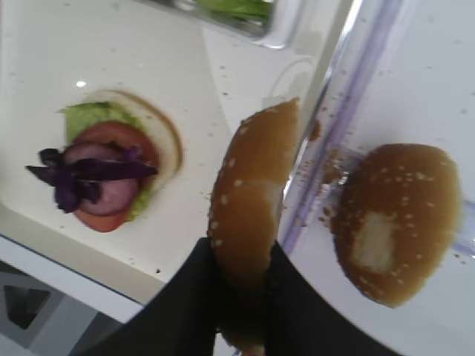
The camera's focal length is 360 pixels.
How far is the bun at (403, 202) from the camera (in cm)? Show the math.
Real span: about 8.3 cm
Endpoints: (368, 298), (424, 145)
Apparent span = sqrt((424 - 368)^2 + (298 - 145)^2) = 163 px
Depth = focal length * real span / apparent span = 360 * 8.3 / 163 = 18.3 cm
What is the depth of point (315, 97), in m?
0.239
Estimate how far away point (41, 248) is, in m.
0.317
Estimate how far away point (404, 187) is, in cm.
17.4
